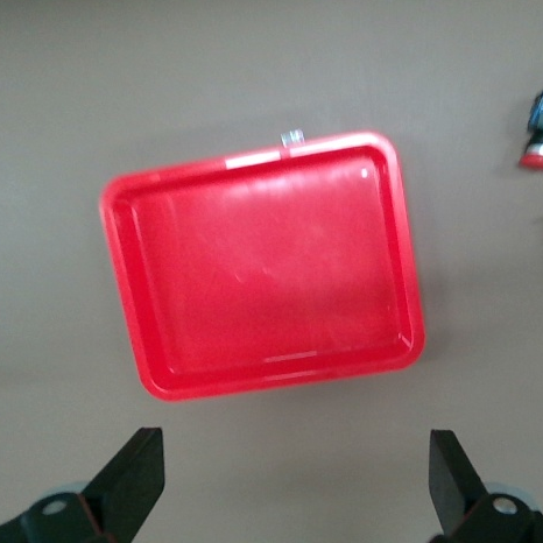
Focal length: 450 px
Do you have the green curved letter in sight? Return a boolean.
False
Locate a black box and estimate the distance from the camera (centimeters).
No black box visible
Check whether the camera can see a red tray. Return a boolean.
True
